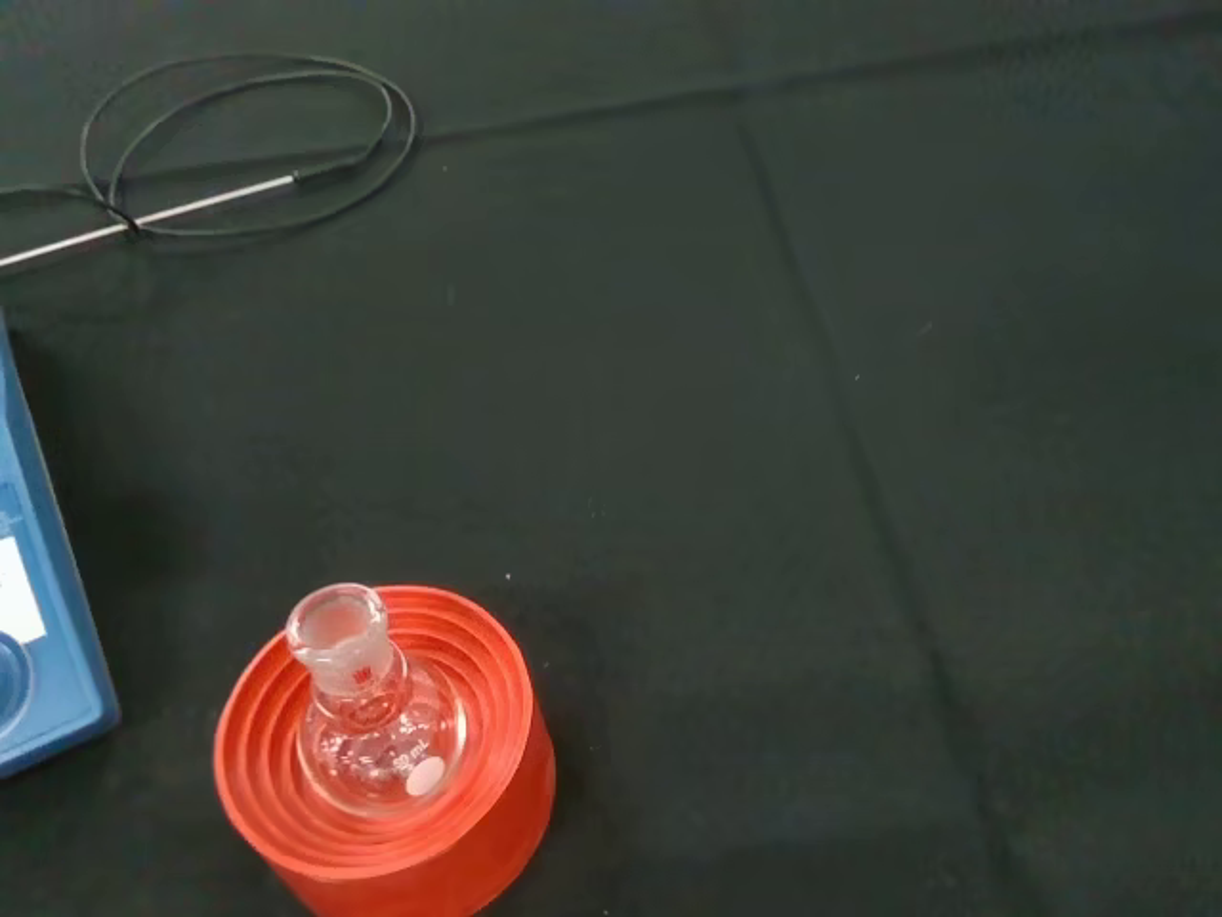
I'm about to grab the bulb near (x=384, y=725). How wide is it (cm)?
4.3
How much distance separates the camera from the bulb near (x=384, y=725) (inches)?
13.2
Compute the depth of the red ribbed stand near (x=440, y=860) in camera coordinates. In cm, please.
32.2
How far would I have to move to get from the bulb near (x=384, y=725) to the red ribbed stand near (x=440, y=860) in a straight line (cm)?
4.1
